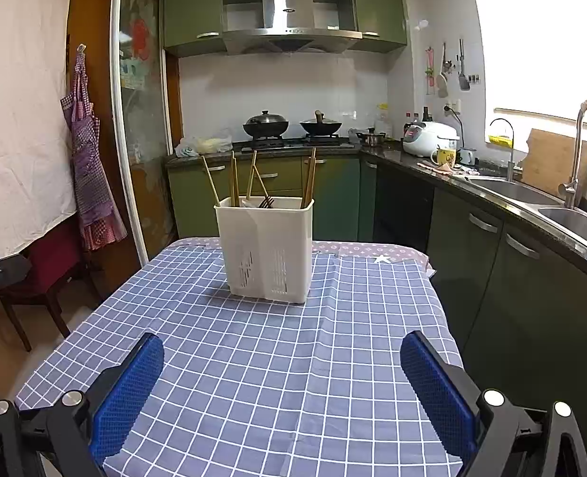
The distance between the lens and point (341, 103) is 2.21 m.
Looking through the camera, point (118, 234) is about 1.32 m away.
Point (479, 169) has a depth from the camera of 1.23 m.
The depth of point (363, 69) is 2.12 m.
